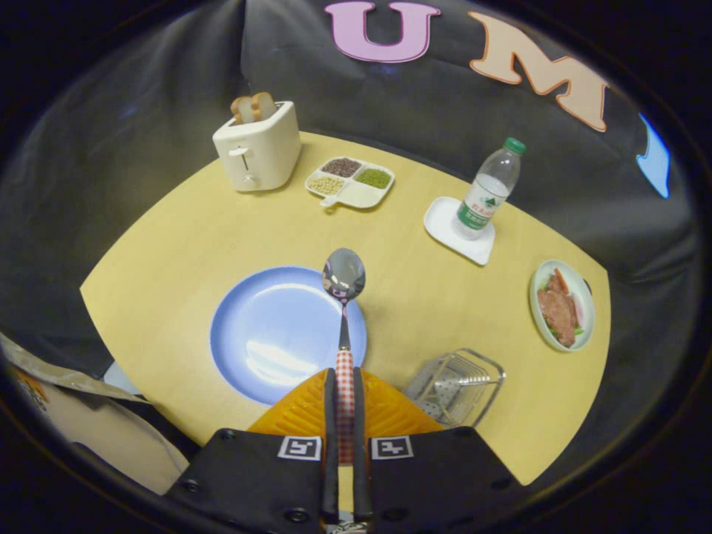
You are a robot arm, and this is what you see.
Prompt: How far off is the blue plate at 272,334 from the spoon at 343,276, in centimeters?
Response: It's about 17.5 cm.

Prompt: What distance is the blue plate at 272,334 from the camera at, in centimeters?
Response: Somewhere near 30.2 cm.

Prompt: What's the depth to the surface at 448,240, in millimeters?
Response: Estimated at 423 mm.

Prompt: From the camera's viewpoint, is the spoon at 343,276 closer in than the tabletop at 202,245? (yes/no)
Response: yes

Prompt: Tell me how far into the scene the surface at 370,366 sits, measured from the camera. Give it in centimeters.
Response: Close to 29.6 cm.

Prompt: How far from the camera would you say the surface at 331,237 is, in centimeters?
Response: Somewhere near 41.1 cm.

